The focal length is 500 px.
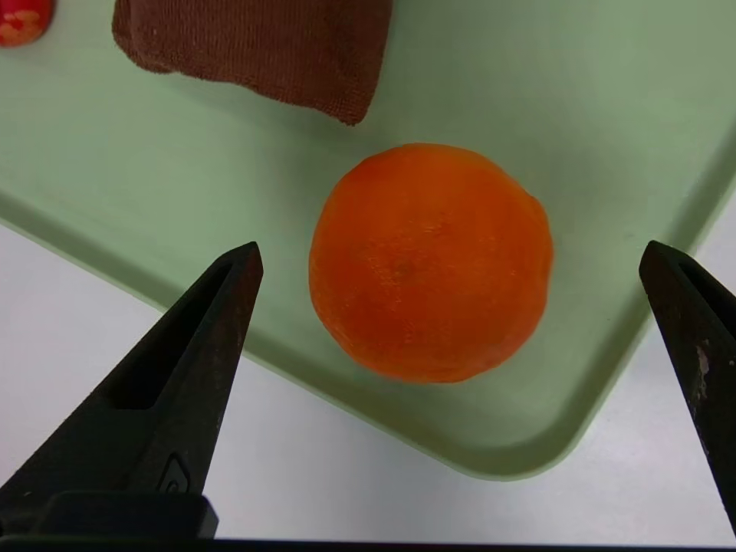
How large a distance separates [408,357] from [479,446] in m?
0.09

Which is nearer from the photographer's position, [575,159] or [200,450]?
[200,450]

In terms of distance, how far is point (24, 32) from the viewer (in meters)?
0.20

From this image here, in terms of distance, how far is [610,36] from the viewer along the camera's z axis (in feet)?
0.56

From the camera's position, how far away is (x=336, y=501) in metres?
0.22

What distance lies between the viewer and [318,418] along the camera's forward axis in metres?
0.22

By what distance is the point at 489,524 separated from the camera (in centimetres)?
20.7

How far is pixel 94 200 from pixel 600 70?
211 mm

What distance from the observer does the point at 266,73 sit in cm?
14.9

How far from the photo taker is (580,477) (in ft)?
0.64

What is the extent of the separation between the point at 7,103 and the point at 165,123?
74 mm

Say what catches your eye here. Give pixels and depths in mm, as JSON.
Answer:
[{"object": "orange fruit", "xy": [431, 262], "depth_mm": 124}]

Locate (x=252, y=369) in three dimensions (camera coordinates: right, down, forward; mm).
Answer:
(-50, 41, 220)

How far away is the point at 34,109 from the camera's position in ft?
0.73

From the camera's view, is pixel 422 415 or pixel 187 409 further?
pixel 422 415

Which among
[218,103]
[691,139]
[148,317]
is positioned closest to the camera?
[691,139]

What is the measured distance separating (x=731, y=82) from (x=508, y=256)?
0.12 m

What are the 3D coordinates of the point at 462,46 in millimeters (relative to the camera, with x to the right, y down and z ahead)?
(35, -85, 182)
